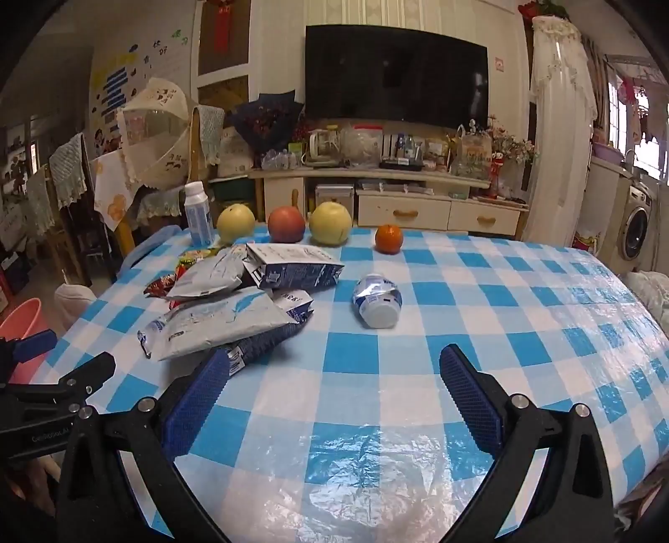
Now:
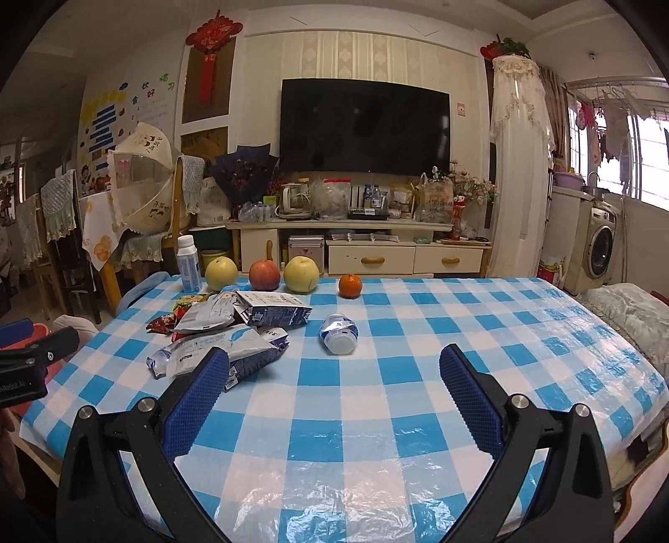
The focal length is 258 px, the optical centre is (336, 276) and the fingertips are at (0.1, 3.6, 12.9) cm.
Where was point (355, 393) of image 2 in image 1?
[397, 386]
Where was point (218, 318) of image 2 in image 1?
[220, 280]
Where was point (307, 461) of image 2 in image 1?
[332, 484]
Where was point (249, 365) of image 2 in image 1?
[260, 343]
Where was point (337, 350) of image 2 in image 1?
[375, 323]
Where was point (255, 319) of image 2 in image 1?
[269, 280]
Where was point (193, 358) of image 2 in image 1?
[185, 336]
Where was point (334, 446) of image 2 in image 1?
[368, 464]
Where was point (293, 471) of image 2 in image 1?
[312, 495]
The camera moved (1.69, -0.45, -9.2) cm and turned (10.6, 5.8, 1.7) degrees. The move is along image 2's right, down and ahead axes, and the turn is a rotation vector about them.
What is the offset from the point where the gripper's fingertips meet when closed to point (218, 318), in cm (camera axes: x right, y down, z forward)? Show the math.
In image 1: (220, 280)
Lens distortion: too large to triangulate
Depth by eye ≈ 32.7 cm
Right of the camera ≈ -16.4 cm
Down from the camera ≈ 5.8 cm
From the fingertips = (right, down, depth) - fingertips = (-16.4, 5.8, 32.7) - (0.1, 3.6, 12.9) = (-16.5, 2.2, 19.8) cm
Between the fingers? no
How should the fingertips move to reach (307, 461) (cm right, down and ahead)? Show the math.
In image 1: (332, 484)
Lens distortion: too large to triangulate
Depth by eye ≈ 20.3 cm
Right of the camera ≈ -2.8 cm
Down from the camera ≈ 18.1 cm
From the fingertips = (right, down, depth) - fingertips = (-2.8, 18.1, 20.3) - (0.1, 3.6, 12.9) = (-2.9, 14.5, 7.4) cm
Between the fingers? no
